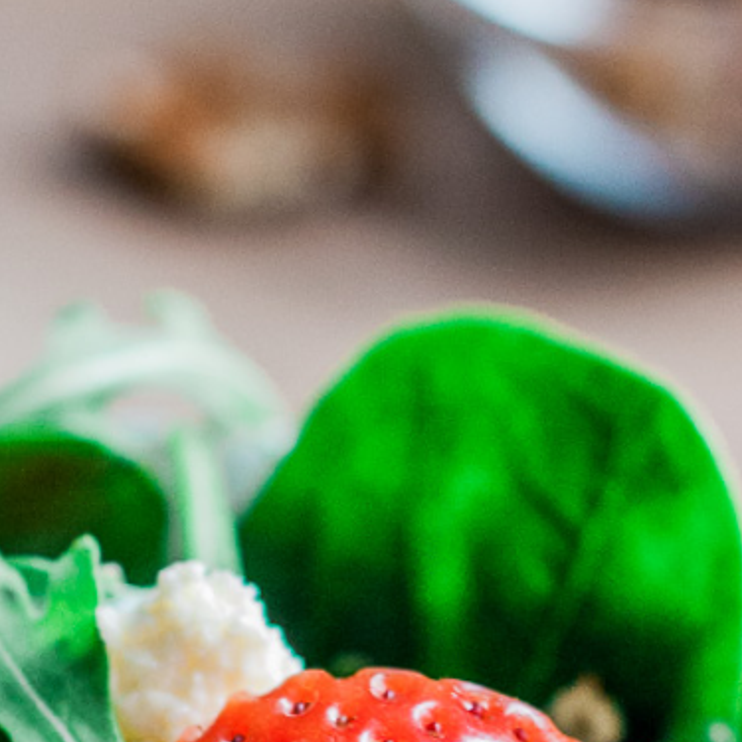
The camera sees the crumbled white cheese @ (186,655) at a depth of 29.0 centimeters.
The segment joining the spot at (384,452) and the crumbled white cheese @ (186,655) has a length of 5.3 centimeters.
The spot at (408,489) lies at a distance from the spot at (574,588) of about 1.7 centimeters.
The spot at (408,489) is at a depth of 33.3 centimeters.
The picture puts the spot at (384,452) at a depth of 33.5 centimeters.
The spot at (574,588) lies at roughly 33.7 centimeters from the camera.
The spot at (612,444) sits 33.1 centimeters from the camera.
